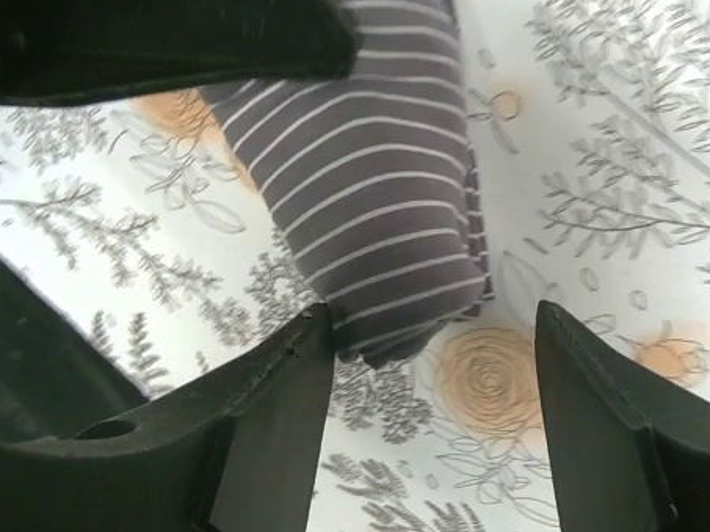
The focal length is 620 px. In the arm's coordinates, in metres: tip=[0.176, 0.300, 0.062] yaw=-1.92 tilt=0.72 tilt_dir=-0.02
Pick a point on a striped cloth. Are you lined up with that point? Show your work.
Striped cloth: pixel (362, 160)
Spot straight below the gripper: (435, 318)
Error right in the image ~ -0.017 m
Error up in the image ~ 0.037 m
Image right, in the arm's axes = (cos(yaw), sin(yaw)) = (cos(-1.92), sin(-1.92)) = (-0.342, -0.940)
Image up, in the arm's axes = (-sin(yaw), cos(yaw)) = (0.940, -0.342)
Move = error right * image right + error up * image up = -0.017 * (-0.342, -0.940) + 0.037 * (0.940, -0.342) = (0.041, 0.003) m
Target = tip + move = (0.176, 0.300) + (0.041, 0.003) = (0.217, 0.303) m
Distance to move = sqrt(0.041**2 + 0.003**2) = 0.041 m
Lined up (within 0.02 m)? 0.041 >= 0.02, so no
